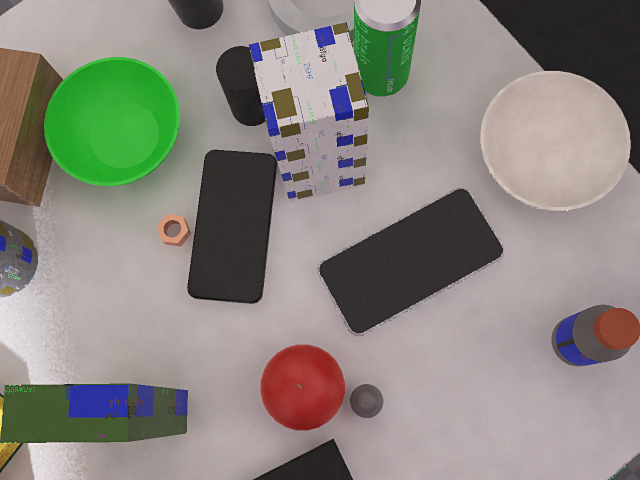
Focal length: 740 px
The phone near <410, 261> lies at roughly 66.3 cm from the camera.
The straight-line distance between the bowl near <555, 141> and the phone near <410, 261> is 17.8 cm.
For the bottle near <595, 335> versus the bowl near <555, 141>, the deeper object is the bowl.
The segment joining the bottle near <595, 335> and the surface at <521, 471> has a length of 14.8 cm.
Measured point to point, the surface at <259, 283> and the surface at <485, 219> are 21.2 cm apart.
In camera coordinates, the surface at <485, 219> has a depth of 66.9 cm.
The distance between the lens and the surface at <296, 322> is 66.4 cm.
The 3D distance between the surface at <246, 168> and the surface at <490, 313> comes to 25.9 cm.
